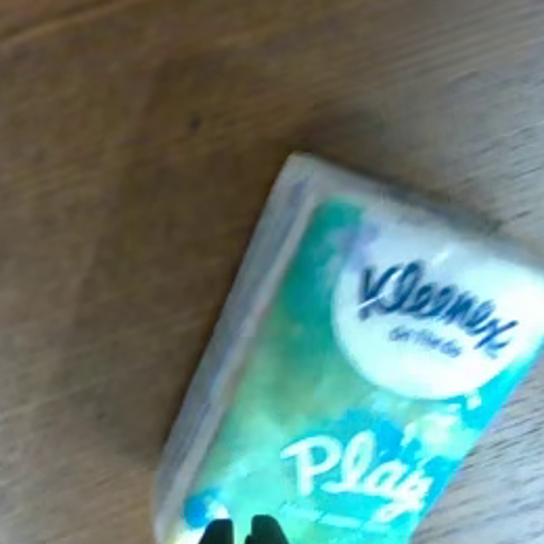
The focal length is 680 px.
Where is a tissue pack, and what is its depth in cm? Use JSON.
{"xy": [394, 314], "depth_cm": 10.9}
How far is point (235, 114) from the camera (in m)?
0.114
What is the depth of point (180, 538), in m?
0.126
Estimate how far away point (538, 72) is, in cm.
12.1
